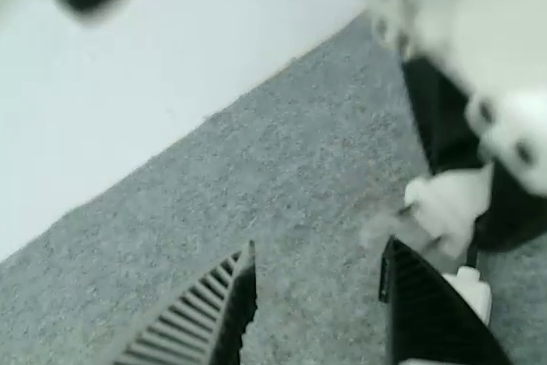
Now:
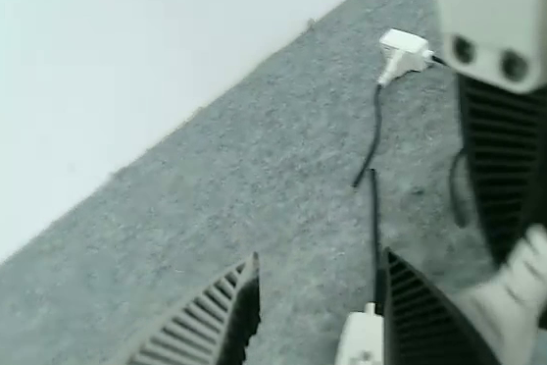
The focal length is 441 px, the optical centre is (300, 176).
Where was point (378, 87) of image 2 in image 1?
hidden
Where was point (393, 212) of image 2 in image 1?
hidden
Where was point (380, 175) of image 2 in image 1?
hidden
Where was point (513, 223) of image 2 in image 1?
on the gripper
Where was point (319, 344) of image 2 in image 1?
hidden
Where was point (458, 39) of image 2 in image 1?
on the gripper
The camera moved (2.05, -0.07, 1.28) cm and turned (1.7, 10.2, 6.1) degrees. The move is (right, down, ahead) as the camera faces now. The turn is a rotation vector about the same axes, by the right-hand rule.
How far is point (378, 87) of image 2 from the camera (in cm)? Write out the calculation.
Match in image 1: hidden, so can't triangulate
Depth: about 38.5 cm
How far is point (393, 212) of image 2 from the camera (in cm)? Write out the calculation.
Match in image 1: hidden, so can't triangulate
Depth: about 29.4 cm
